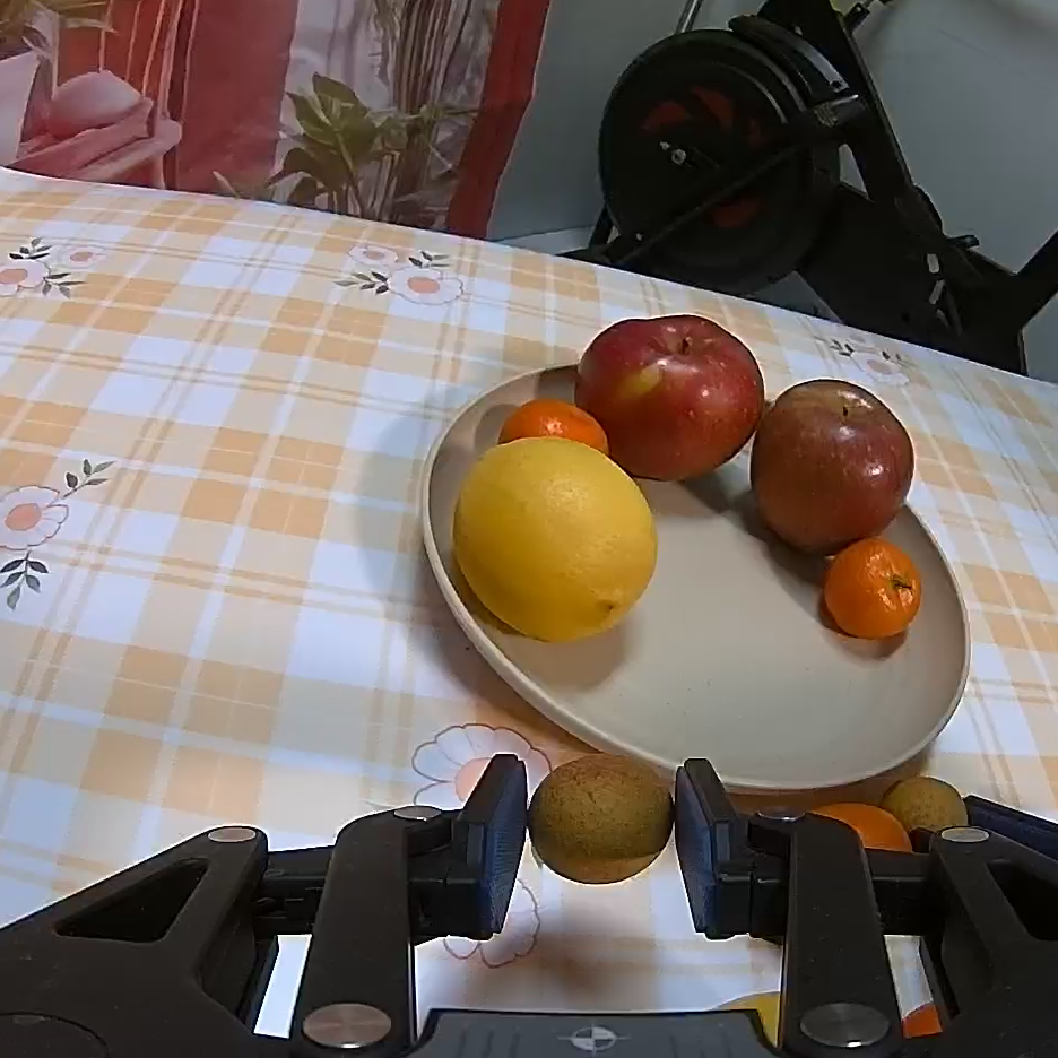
Suppose we store range-from-camera for the lemon located at (553, 528) and the small brown-green fruit located at (603, 813). Which gets the minimum of the two ranges, the lemon located at (553, 528) or the small brown-green fruit located at (603, 813)?
the small brown-green fruit

Is the left half of the image free of the part of the beige plate located at (722, 666)?
yes

